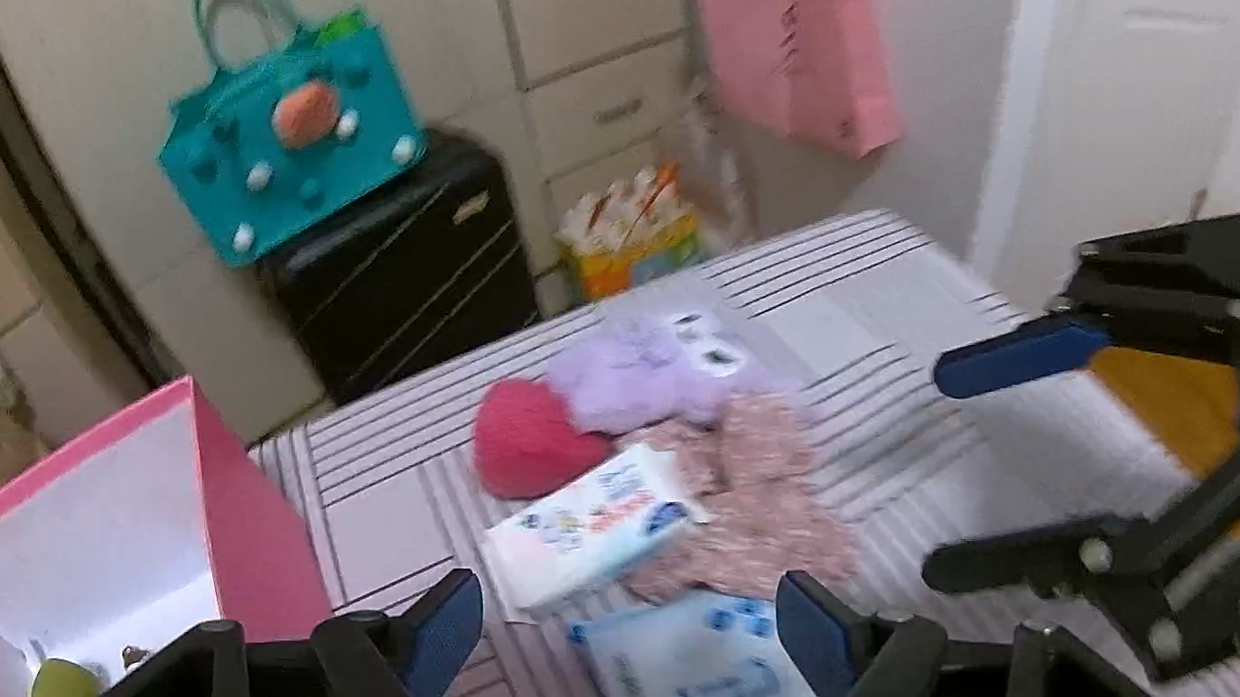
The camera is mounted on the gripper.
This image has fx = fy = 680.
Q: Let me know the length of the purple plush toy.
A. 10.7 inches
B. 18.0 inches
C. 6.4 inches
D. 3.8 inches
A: D.
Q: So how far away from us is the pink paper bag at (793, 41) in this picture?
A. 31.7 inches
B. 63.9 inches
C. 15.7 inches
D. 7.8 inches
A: A.
